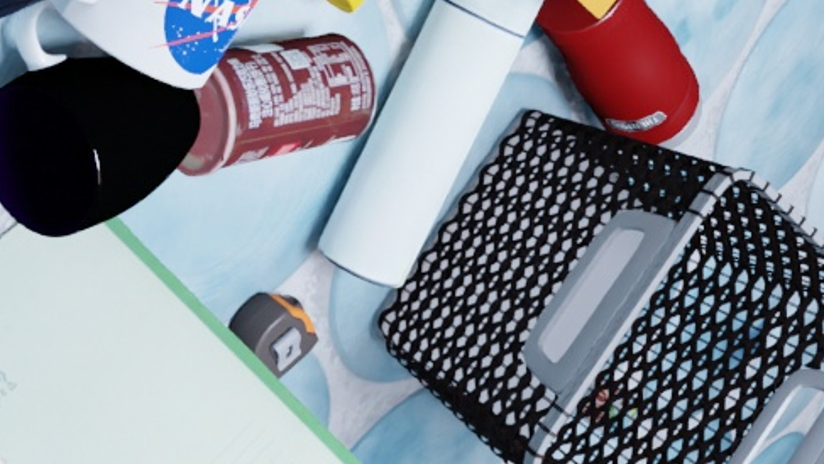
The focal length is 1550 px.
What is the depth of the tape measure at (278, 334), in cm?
105.2
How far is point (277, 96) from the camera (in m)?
0.875
